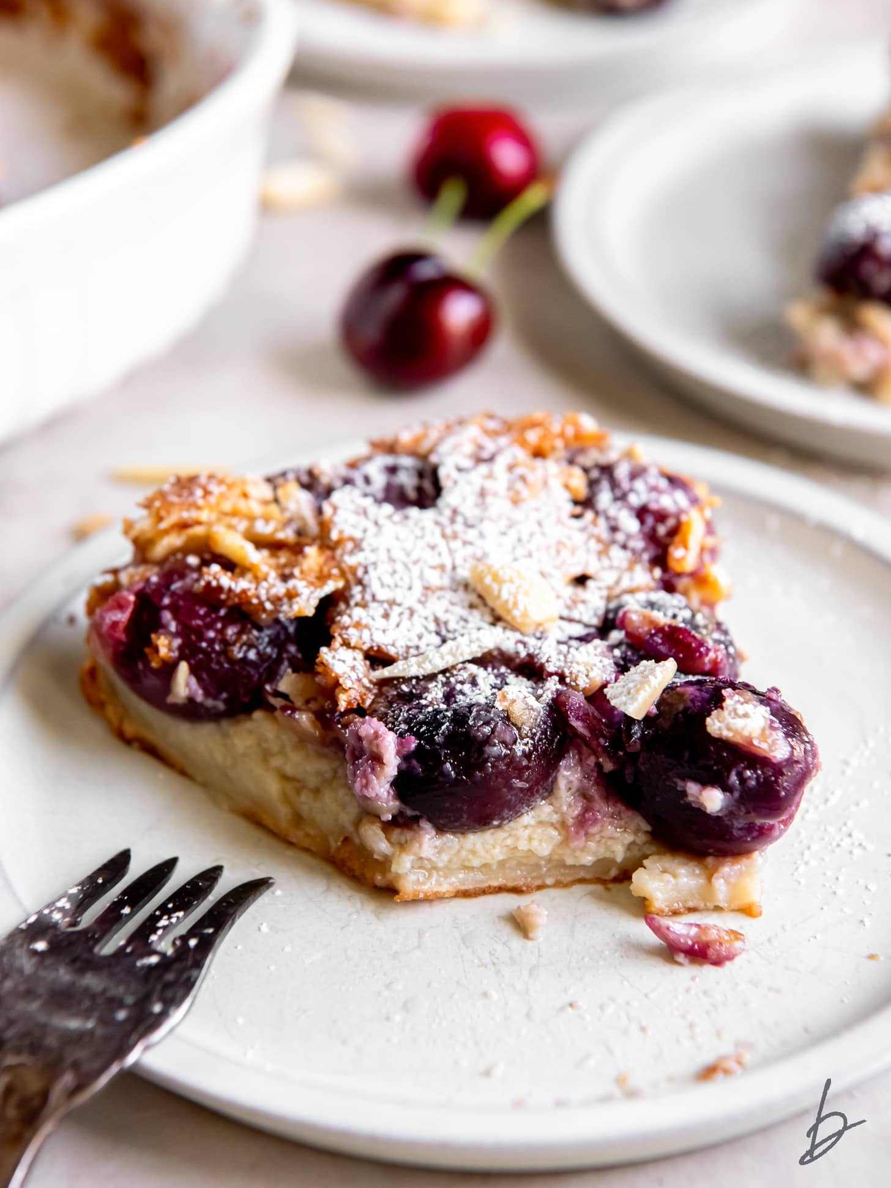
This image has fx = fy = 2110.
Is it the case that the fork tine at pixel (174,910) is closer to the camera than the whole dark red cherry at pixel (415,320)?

Yes.

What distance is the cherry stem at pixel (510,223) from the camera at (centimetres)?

36.2 centimetres.

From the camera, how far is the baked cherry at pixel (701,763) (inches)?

8.5 inches.

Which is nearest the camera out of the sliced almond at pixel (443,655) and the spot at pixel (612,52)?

The sliced almond at pixel (443,655).

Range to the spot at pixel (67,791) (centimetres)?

23.6 centimetres.

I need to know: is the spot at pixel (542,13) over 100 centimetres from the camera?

No.

